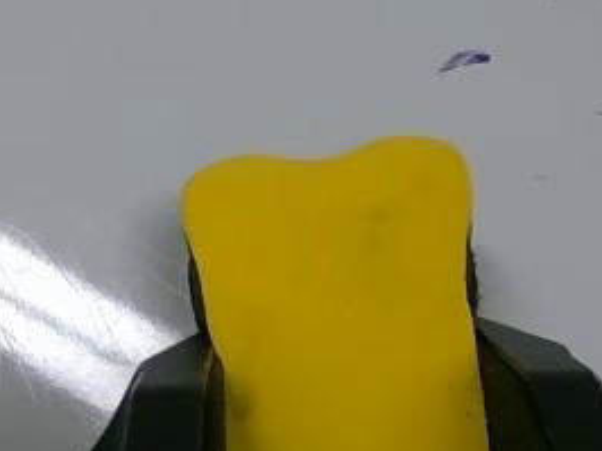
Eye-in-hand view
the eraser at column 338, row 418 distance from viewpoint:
9 cm
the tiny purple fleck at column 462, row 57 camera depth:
14 cm
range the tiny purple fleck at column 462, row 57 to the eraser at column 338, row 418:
7 cm
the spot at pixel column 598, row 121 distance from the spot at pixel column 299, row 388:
7 cm
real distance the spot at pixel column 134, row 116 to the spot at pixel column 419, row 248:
5 cm
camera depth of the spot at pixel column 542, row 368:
8 cm
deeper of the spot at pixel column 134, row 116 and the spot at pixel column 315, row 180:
The spot at pixel column 134, row 116
